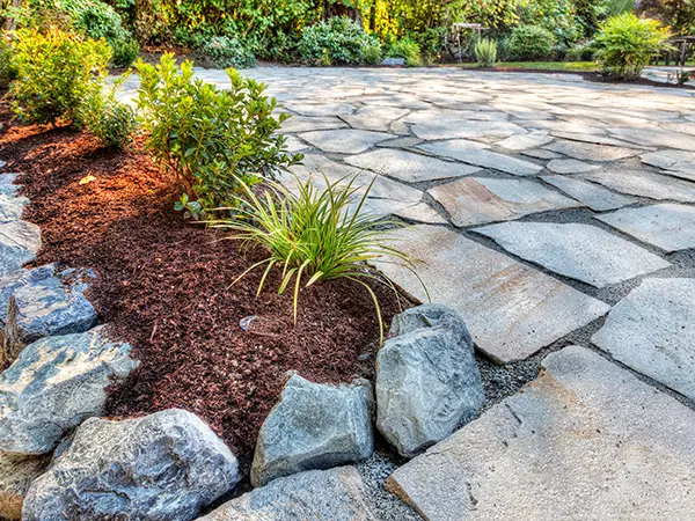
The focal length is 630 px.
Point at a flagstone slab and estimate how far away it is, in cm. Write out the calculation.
Location: (490, 292)
Endpoints: (393, 243), (580, 327)
Size in pixels = √((580 - 393)² + (327 - 243)²) = 205 px
Real size ≈ 51.8 cm
Distance = focal length × real size / size in pixels = 630 × 51.8 / 205 = 159.2 cm
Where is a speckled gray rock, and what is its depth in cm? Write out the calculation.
Location: (426, 379)
Endpoints: (410, 456), (439, 306)
Size in pixels = √((439 - 410)² + (456 - 306)²) = 153 px
Real size ≈ 31.2 cm
Distance = focal length × real size / size in pixels = 630 × 31.2 / 153 = 128.5 cm
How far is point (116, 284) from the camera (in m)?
1.57
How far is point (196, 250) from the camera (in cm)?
163.6
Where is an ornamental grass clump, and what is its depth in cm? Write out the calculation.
Location: (314, 236)
Endpoints: (210, 222), (411, 262)
Size in pixels = √((411 - 210)² + (262 - 222)²) = 205 px
Real size ≈ 51.0 cm
Distance = focal length × real size / size in pixels = 630 × 51.0 / 205 = 156.7 cm
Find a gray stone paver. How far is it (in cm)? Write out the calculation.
Location: (575, 250)
Endpoints: (475, 229), (667, 266)
Size in pixels = √((667 - 475)² + (266 - 229)²) = 196 px
Real size ≈ 55.8 cm
Distance = focal length × real size / size in pixels = 630 × 55.8 / 196 = 179.4 cm
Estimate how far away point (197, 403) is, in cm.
126.2
